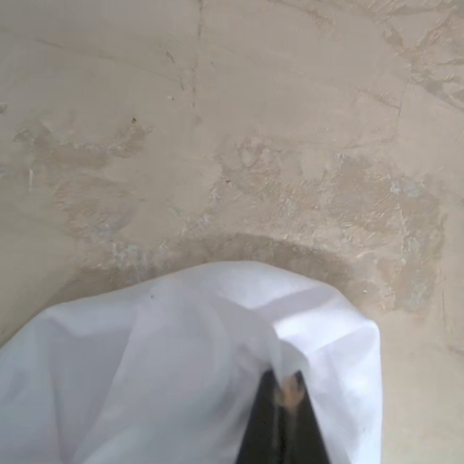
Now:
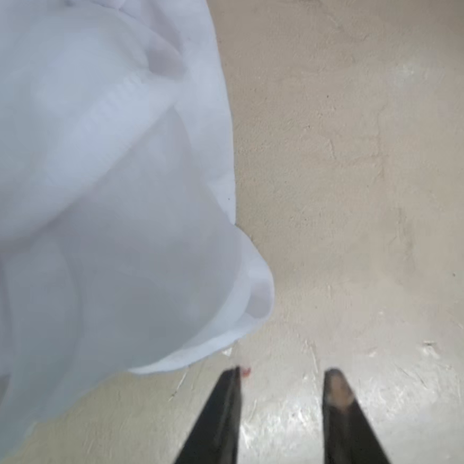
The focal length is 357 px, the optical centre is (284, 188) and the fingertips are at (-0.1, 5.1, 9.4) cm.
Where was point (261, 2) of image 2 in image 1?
[418, 348]
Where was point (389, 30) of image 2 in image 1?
out of view
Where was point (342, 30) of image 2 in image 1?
out of view
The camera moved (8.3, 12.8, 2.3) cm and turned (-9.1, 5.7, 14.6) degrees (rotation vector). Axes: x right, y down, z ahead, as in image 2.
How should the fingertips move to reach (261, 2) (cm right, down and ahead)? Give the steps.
In image 1: (418, 348)
Lens distortion: small, but non-square pixels can throw off triangulation
Estimated depth: about 19.6 cm
Right of the camera: about -1.2 cm
Down from the camera: about -9.5 cm
Offset = (right, down, depth) - fingertips = (-1.2, -9.5, 19.6) - (-0.1, 5.1, 9.4) = (-1.1, -14.6, 10.2) cm
Is that point where the fingertips would close? no
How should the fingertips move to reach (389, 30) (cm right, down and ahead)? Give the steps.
In image 1: out of view, so can't triangulate
Estimated depth: about 20.6 cm
Right of the camera: about 6.1 cm
Down from the camera: about -8.5 cm
Offset = (right, down, depth) - fingertips = (6.1, -8.5, 20.6) - (-0.1, 5.1, 9.4) = (6.2, -13.6, 11.2) cm
Is that point where the fingertips would close? no
